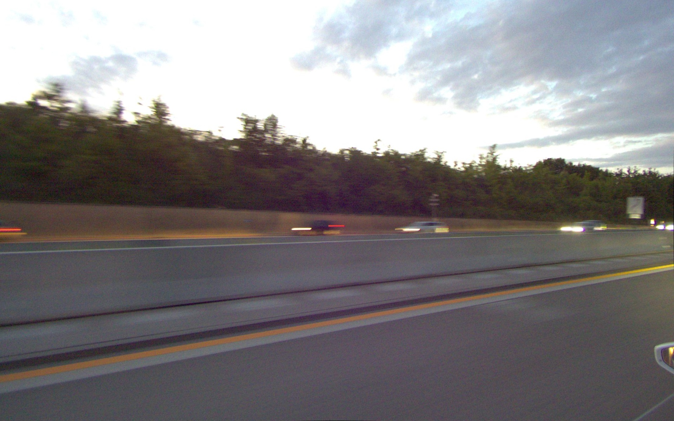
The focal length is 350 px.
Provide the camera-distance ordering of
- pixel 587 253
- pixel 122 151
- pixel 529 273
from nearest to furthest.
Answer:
pixel 529 273
pixel 587 253
pixel 122 151

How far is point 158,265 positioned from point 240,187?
33.6 metres

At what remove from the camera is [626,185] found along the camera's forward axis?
7705 centimetres

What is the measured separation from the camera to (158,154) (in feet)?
113

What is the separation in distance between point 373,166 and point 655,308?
50.8 m

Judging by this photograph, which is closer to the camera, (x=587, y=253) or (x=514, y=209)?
(x=587, y=253)

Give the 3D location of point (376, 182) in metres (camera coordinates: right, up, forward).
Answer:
(5.00, 4.04, 47.01)

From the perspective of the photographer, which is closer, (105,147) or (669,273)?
(669,273)

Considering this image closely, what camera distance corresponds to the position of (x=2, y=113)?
36410 mm

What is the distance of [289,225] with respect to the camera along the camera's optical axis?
36.0m

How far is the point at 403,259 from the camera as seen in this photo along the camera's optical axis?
7.41 meters

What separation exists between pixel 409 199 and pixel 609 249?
109 feet

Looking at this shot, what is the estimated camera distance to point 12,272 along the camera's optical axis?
4214 mm

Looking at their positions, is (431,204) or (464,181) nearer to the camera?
(431,204)

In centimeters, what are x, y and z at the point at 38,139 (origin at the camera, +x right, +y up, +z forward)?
(-2636, 614, 3020)

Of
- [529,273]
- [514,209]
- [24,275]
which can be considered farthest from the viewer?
[514,209]

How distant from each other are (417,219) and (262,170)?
66.2 ft

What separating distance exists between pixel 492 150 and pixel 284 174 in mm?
48976

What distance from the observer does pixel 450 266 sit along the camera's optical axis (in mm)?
7990

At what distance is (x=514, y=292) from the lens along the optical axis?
6.63m

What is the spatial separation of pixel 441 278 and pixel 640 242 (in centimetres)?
1135

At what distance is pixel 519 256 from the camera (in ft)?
31.0

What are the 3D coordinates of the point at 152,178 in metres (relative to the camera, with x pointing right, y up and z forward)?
(-17.95, 3.15, 33.11)
